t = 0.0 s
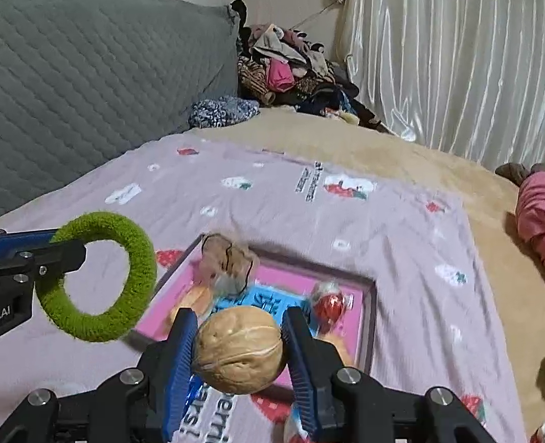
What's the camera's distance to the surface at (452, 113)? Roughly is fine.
The surface at (452, 113) sits about 217 centimetres away.

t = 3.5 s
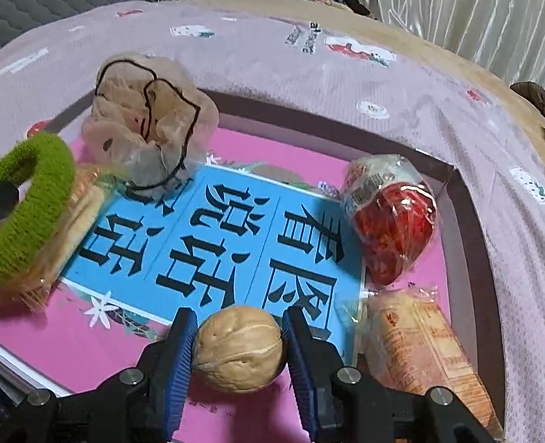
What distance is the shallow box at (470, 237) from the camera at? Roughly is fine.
The camera is 18 centimetres from the shallow box at (470, 237).

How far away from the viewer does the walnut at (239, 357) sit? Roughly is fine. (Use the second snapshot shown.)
The camera is 9 centimetres from the walnut at (239, 357).

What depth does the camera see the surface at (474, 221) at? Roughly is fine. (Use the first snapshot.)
79 centimetres, roughly.

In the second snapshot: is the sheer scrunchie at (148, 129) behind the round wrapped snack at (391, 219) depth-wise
yep

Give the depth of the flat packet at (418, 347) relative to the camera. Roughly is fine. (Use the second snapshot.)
It's 11 centimetres away.

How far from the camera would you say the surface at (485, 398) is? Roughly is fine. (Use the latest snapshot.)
Close to 9 centimetres.

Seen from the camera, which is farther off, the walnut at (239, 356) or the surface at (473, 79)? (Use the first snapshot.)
The surface at (473, 79), I'd say.

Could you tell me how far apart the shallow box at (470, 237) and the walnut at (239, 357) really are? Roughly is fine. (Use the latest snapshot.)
Estimated: 17 centimetres.

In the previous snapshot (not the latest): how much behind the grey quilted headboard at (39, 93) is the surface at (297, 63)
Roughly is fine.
About 120 centimetres.

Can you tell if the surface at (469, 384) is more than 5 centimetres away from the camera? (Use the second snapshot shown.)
yep

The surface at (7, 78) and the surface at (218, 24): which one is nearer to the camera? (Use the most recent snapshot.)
The surface at (7, 78), I think.

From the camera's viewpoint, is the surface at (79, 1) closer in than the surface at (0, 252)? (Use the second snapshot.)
nope

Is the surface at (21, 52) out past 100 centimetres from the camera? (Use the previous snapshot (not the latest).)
nope

